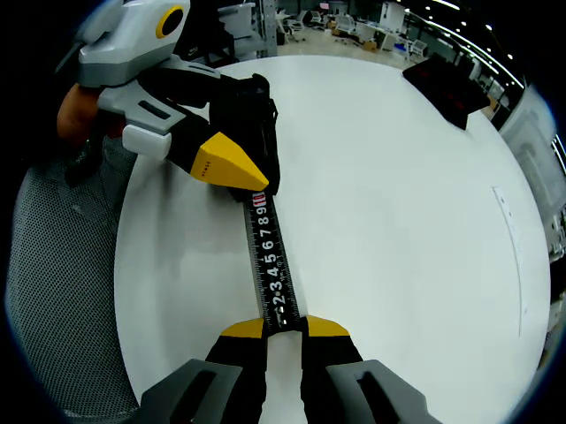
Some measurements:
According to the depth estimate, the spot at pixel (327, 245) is 14.3 cm from the camera.
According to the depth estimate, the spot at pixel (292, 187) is 16.3 cm from the camera.
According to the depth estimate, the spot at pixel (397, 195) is 16.0 cm from the camera.
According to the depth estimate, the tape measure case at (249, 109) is 10.9 cm from the camera.
